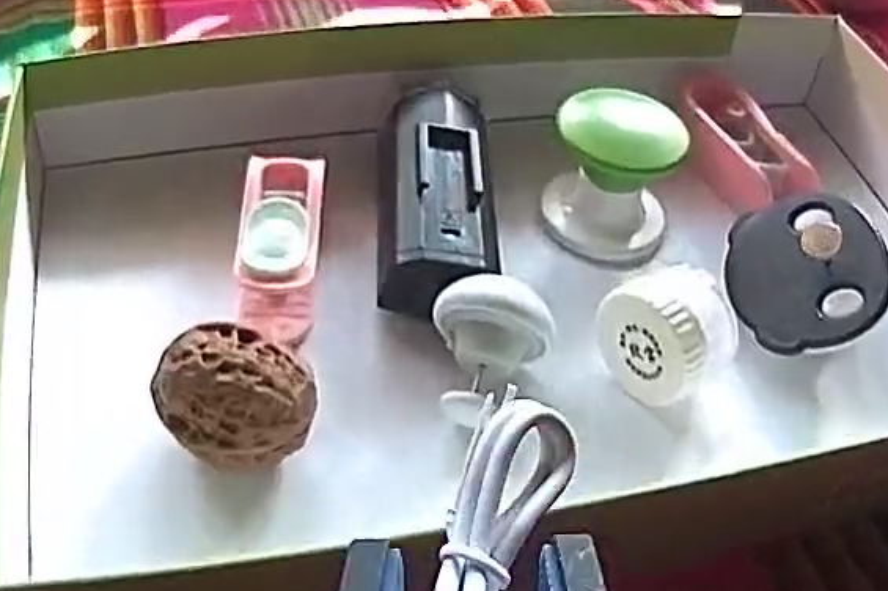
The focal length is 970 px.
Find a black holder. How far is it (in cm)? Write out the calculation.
Location: (439, 220)
Edges: (381, 201), (493, 204)
Size in the image = √((493 - 381)² + (204 - 201)²) = 112 px
Real size ≈ 2.5 cm
Depth = focal length · real size / size in the image = 970 · 2.5 / 112 = 21.7 cm
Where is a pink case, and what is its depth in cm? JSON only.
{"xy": [282, 252], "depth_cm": 20.2}
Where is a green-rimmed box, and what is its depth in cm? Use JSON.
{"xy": [876, 448], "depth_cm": 16.7}
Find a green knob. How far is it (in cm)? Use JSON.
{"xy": [620, 150], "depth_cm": 22.2}
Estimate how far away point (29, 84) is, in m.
0.224
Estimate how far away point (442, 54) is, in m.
0.253
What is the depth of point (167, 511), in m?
0.180
